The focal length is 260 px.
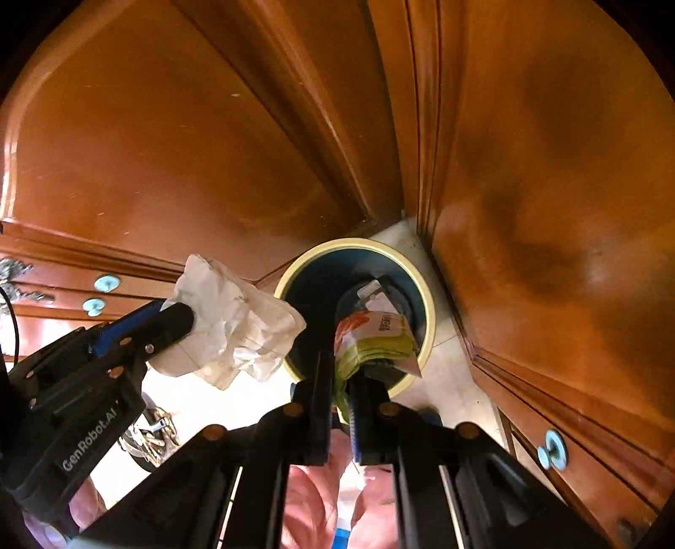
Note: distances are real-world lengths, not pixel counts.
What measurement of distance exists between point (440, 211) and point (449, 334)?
31.5 centimetres

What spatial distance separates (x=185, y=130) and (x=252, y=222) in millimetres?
171

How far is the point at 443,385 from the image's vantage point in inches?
20.02

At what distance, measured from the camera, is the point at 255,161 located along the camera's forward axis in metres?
0.212

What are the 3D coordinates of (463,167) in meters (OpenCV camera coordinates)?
(0.089, -0.086, 0.153)

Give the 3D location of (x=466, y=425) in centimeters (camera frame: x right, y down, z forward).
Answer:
(4.1, 4.4, 6.6)

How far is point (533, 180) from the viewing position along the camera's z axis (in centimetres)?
8.7

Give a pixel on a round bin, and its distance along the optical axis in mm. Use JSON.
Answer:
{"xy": [430, 304], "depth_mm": 319}

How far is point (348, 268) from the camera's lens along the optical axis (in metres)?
0.466

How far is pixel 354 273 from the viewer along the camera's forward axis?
498mm

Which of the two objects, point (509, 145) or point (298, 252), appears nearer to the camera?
point (509, 145)

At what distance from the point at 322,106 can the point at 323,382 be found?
0.207m

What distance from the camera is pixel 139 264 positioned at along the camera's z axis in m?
0.253

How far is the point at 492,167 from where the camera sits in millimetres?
117

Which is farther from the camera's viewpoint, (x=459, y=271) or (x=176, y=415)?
(x=176, y=415)

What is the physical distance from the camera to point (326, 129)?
0.681 ft

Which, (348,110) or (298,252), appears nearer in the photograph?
(348,110)

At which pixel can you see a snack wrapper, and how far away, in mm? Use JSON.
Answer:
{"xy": [375, 338], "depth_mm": 112}

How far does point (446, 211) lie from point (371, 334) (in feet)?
0.621
